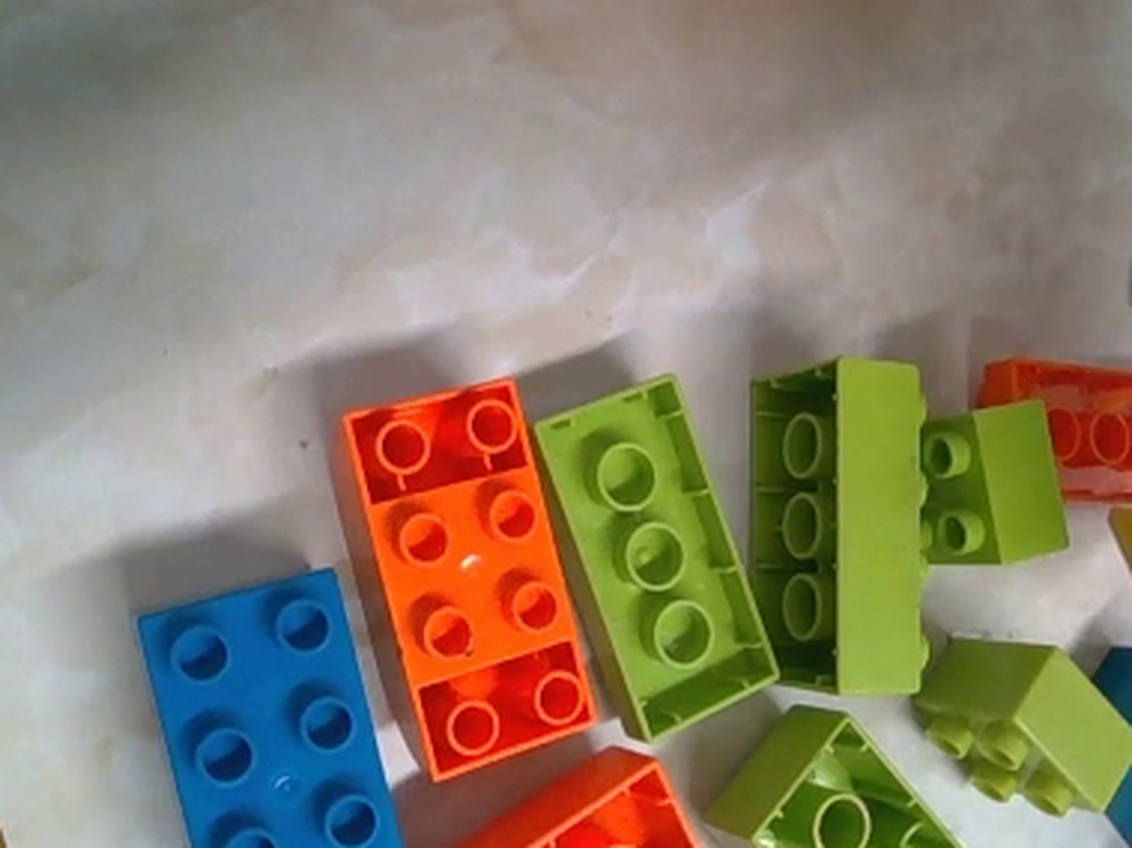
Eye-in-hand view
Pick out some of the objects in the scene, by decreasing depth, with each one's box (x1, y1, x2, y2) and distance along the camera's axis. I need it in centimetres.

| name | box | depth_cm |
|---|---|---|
| green toy brick | [923, 400, 1069, 564] | 23.4 |
| green toy brick | [535, 376, 777, 741] | 23.0 |
| green toy brick | [750, 358, 926, 696] | 21.8 |
| orange toy brick | [343, 379, 597, 779] | 20.0 |

